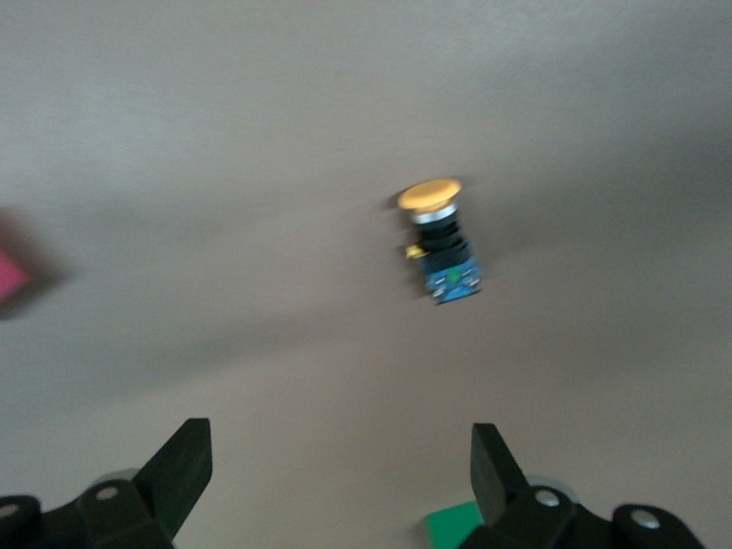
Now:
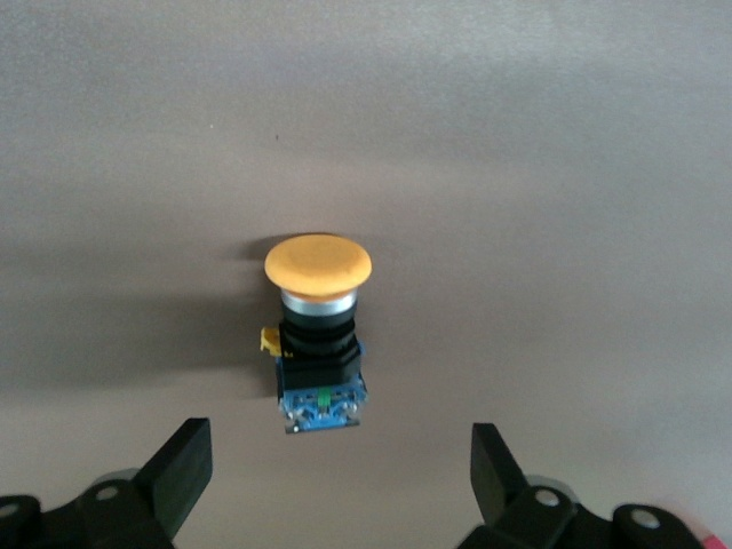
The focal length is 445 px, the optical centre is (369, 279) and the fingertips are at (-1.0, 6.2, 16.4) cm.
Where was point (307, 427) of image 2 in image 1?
[448, 298]
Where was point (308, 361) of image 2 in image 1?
[436, 253]
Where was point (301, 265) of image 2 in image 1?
[418, 194]
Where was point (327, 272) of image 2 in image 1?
[433, 193]
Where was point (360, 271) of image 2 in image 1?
[452, 188]
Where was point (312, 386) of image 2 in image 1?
[442, 269]
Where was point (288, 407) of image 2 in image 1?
[433, 287]
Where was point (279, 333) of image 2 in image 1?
[416, 243]
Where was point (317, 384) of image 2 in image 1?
[445, 267]
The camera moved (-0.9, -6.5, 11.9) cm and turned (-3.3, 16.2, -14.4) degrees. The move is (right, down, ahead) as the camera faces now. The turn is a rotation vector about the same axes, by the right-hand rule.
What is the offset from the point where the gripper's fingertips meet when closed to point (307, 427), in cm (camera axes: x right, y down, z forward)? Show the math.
In image 1: (448, 298)
Lens distortion: small
With the camera's turn undone = (448, 298) rotated by (3.3, -16.2, 14.4) degrees = (319, 276)
Parallax in y = 276 − 427 = -151 px
Pixels from centre = 276 − 279 = -3 px
Depth = (focal length × move down − pixels from centre × move ahead) ÷ parallax = (445 × (-6.5) − (-3) × 11.9) ÷ (-151) = (-2892.5 − (-35.7)) ÷ (-151) = -2856.8 ÷ (-151) = 18.9 cm
Right of the camera = (x − centre x) × depth ÷ focal length = (307 − 369) × 18.9 ÷ 445 = -2.6 cm
Down from the camera = (y − centre y) × depth ÷ focal length = (427 − 279) × 18.9 ÷ 445 = 6.3 cm
From the fingertips = (right, down, depth) − fingertips = (-2.6, 6.3, 18.9) − (-1.0, 6.2, 16.4) = (-1.6, 0.1, 2.5) cm
Between the fingers? no
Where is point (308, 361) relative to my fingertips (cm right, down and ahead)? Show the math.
In image 1: (436, 253)
Lens distortion: small
With the camera's turn undone = (436, 253) rotated by (3.3, -16.2, 14.4) degrees = (318, 229)
Parallax in y = 229 − 361 = -132 px
Pixels from centre = 229 − 279 = -50 px
Depth = (focal length × move down − pixels from centre × move ahead) ÷ parallax = (445 × (-6.5) − (-50) × 11.9) ÷ (-132) = (-2892.5 − (-595)) ÷ (-132) = -2297.5 ÷ (-132) = 17.4 cm
Right of the camera = (x − centre x) × depth ÷ focal length = (308 − 369) × 17.4 ÷ 445 = -2.4 cm
Down from the camera = (y − centre y) × depth ÷ focal length = (361 − 279) × 17.4 ÷ 445 = 3.2 cm
From the fingertips = (right, down, depth) − fingertips = (-2.4, 3.2, 17.4) − (-1.0, 6.2, 16.4) = (-1.4, -3.0, 1.0) cm
Between the fingers? no
